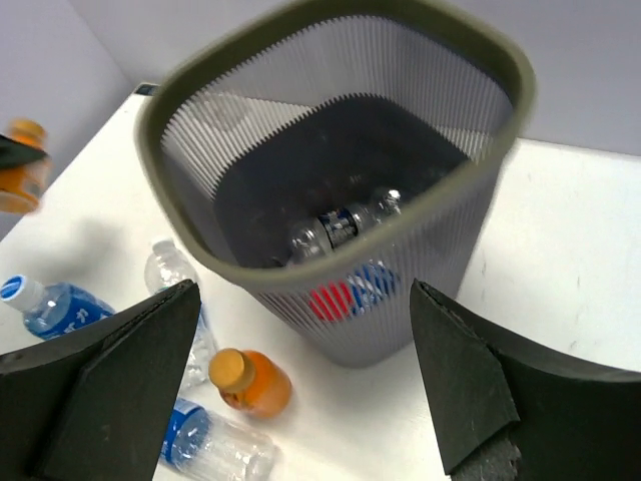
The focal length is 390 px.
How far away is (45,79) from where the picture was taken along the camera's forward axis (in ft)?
2.514

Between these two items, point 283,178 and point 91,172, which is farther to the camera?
point 91,172

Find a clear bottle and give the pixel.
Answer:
(340, 226)

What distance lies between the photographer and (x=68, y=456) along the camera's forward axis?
0.073 meters

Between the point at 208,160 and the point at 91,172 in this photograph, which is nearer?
the point at 208,160

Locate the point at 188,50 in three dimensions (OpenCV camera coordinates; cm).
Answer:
(-25.3, -37.6, 74.6)

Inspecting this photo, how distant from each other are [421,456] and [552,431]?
0.402m

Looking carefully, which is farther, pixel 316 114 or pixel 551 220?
pixel 551 220

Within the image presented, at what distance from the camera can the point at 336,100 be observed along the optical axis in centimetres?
42.2

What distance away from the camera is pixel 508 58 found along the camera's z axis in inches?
9.73

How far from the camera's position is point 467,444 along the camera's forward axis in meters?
0.093

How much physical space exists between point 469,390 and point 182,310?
0.297 feet

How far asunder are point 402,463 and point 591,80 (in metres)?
0.500

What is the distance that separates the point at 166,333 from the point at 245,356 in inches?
11.52

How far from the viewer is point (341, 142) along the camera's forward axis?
0.457 m

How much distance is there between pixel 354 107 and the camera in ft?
1.406

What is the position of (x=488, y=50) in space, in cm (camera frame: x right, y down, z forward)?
(11.4, -13.4, 26.5)

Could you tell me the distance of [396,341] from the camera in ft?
1.376
